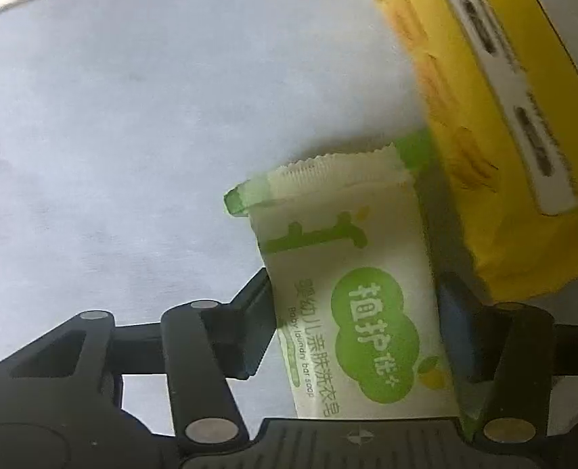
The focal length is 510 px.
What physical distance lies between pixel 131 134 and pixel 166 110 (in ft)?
0.057

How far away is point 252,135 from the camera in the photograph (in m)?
0.182

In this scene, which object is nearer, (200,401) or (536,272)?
(200,401)

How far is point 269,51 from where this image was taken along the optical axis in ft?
0.595

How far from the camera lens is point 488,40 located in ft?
0.415

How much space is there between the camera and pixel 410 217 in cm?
13.3

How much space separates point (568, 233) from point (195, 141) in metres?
0.133

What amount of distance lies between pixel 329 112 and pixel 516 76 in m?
0.074

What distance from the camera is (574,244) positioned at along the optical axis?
4.72 inches

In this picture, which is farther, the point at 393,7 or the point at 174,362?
the point at 393,7

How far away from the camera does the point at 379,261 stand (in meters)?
0.133

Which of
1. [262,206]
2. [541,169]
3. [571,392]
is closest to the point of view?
[541,169]

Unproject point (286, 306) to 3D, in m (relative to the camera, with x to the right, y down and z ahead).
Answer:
(-0.001, 0.020, 0.140)

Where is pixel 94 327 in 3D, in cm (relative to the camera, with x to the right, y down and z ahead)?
(-3.9, 1.9, 9.3)

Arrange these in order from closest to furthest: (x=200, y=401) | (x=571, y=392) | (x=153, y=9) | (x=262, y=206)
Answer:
(x=200, y=401) → (x=262, y=206) → (x=571, y=392) → (x=153, y=9)

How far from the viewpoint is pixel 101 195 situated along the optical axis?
19.0 cm

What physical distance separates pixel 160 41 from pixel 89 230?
0.264 feet

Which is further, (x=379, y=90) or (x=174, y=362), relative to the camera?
(x=379, y=90)

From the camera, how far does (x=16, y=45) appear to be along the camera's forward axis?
0.195 m

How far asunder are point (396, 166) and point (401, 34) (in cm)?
4.7

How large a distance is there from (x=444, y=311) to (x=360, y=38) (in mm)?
108

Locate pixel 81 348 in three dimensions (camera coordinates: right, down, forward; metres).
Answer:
(-0.040, 0.023, 0.089)

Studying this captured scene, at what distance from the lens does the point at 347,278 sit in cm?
13.5
